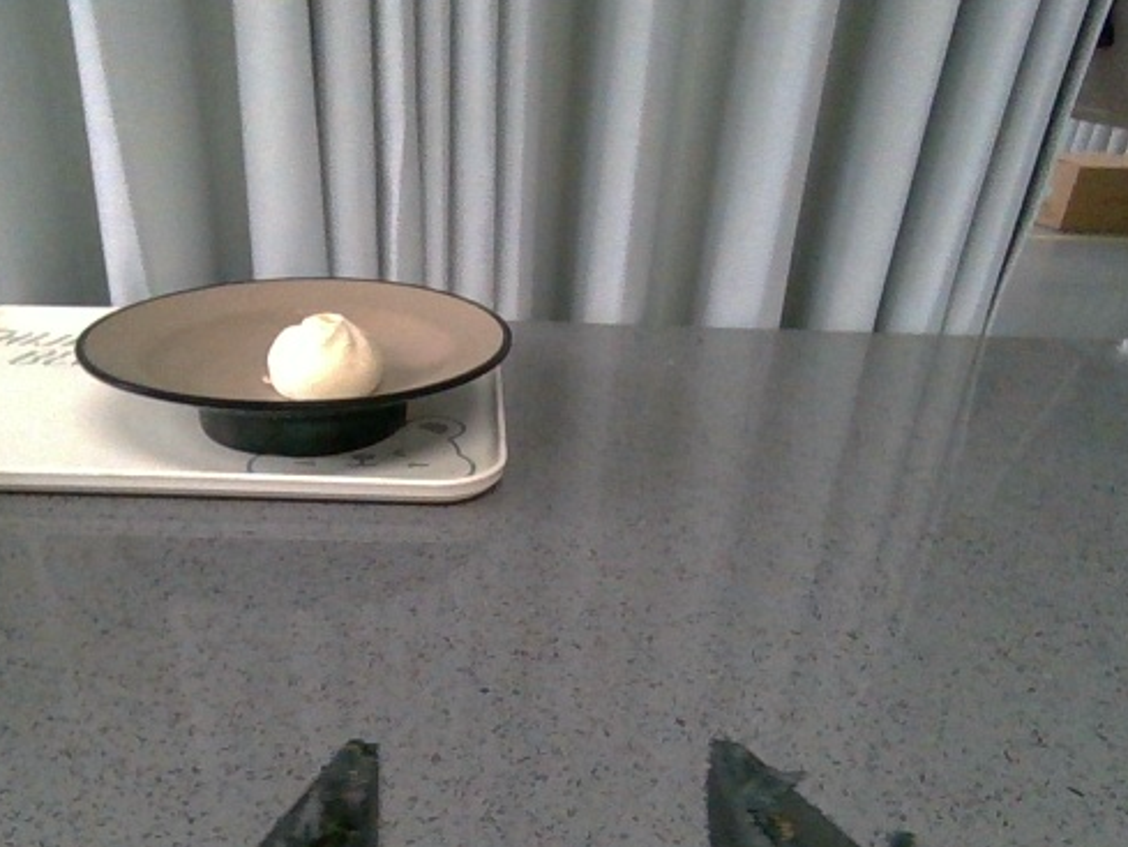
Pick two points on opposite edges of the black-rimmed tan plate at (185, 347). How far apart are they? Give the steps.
Real size ~ 19.4 cm
Opposite edges: (86, 368), (492, 368)
Size in the image = 492 - 86 = 406 px
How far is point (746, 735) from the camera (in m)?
0.296
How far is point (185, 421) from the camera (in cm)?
51.1
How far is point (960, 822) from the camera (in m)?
0.264
